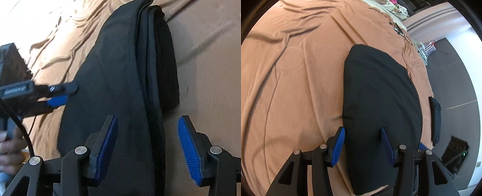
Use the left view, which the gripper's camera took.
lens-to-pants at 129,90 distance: 17.9 cm
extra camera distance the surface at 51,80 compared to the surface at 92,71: 29.8 cm
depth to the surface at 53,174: 7.5 cm
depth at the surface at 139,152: 15.4 cm
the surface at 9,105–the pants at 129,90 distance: 18.6 cm
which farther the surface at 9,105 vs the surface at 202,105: the surface at 9,105
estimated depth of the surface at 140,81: 17.3 cm
